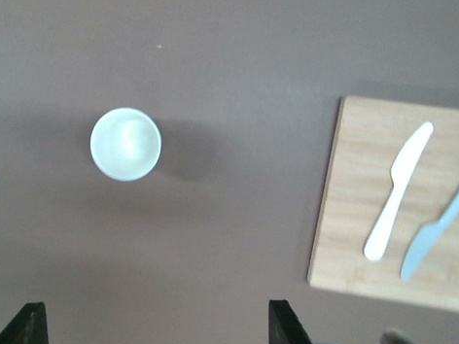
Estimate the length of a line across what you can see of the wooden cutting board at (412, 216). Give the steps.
True size ≈ 23.8 cm
Endpoints: (398, 300), (431, 106)
Apparent size = sqrt((431 - 398)^2 + (300 - 106)^2) = 197 px
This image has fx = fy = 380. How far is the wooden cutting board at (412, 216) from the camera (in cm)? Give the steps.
Depth = focal length * true size / apparent size = 380 * 23.8 / 197 = 45.9 cm
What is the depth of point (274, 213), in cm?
47.5
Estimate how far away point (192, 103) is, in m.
0.47
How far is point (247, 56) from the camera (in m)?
0.46
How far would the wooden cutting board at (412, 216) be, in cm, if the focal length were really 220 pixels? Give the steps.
Depth = focal length * true size / apparent size = 220 * 23.8 / 197 = 26.6 cm
